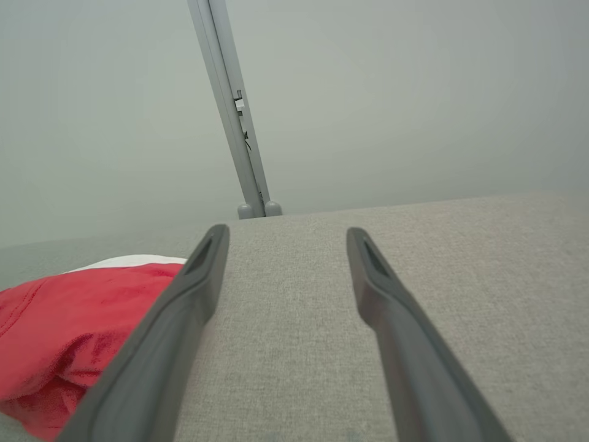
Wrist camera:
Q: Need the camera-distance difference: point <59, 201> minus point <240, 30>. [centimeters] Roughly is fine. Format: JSON
A: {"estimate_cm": 27}
Q: Depth-wise, how much farther is point <284, 113> than the garment at <82, 315> in centimeters? Roughly is fine. Format: JSON
A: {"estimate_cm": 41}
Q: Is point <282, 64> nearer than 30 cm to the camera or not? Format: JSON
A: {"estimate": false}
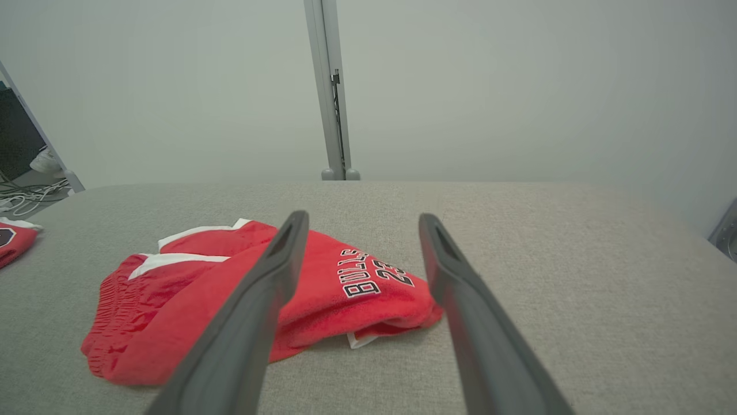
Q: Need the camera-distance difference: point <513, 50> minus the shorts at <173, 306>. [centimeters] Roughly is fine. Format: JSON
A: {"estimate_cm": 35}
Q: Is point <231, 19> nearer than 30 cm to the camera or not? Format: JSON
A: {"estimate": false}
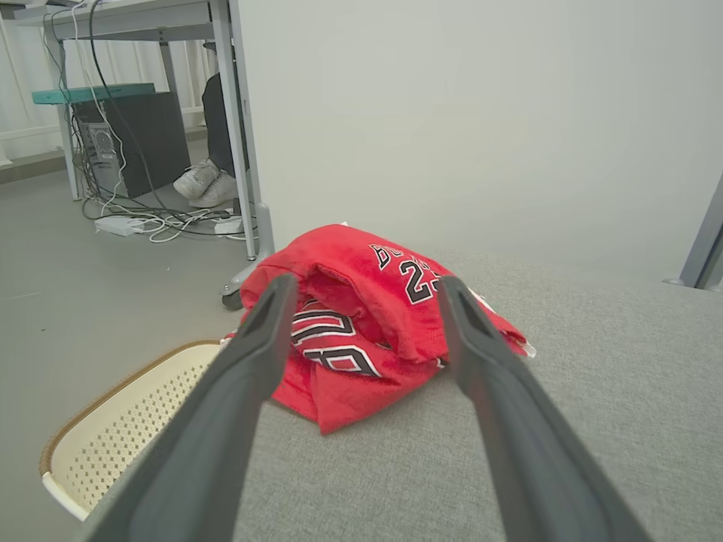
Q: Need the camera-distance difference: the garment at <364, 315> minus point <245, 445>. [centimeters] Roughly is fine. Format: JSON
A: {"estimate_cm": 18}
Q: Is point <455, 313> nearer than 20 cm to the camera or not? Format: JSON
A: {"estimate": true}
